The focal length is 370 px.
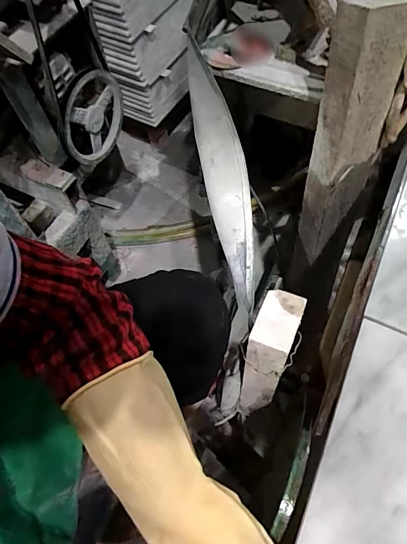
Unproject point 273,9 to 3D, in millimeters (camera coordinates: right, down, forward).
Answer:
(143, -537, 754)

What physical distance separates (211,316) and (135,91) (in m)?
0.983

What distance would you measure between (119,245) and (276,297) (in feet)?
2.934

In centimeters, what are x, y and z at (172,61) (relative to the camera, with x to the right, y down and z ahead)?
(-9.4, -63.0, 110.3)

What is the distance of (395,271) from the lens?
0.437 m

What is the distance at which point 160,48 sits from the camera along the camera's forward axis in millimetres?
1075

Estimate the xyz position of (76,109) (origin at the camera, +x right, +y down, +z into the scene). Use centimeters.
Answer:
(-25.9, -33.2, 75.3)

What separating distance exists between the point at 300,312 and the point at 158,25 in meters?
0.965

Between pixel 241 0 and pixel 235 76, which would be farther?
pixel 241 0

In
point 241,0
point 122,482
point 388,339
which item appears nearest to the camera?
point 122,482

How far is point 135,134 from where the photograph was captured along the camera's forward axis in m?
1.421

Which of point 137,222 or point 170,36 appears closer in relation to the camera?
point 170,36

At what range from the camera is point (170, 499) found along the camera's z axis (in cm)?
28.6

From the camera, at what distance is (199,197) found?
1351mm

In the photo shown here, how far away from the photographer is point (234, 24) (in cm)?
74.9

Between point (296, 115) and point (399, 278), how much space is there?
1.555 feet

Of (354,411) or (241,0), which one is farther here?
(241,0)

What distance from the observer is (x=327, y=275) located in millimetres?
868

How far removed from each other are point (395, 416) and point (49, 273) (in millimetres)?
349

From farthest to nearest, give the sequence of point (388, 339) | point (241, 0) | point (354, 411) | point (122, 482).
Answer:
1. point (241, 0)
2. point (388, 339)
3. point (354, 411)
4. point (122, 482)

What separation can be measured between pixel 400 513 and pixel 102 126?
887 millimetres

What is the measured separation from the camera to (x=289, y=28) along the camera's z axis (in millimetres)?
736

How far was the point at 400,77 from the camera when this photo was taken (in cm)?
54.3
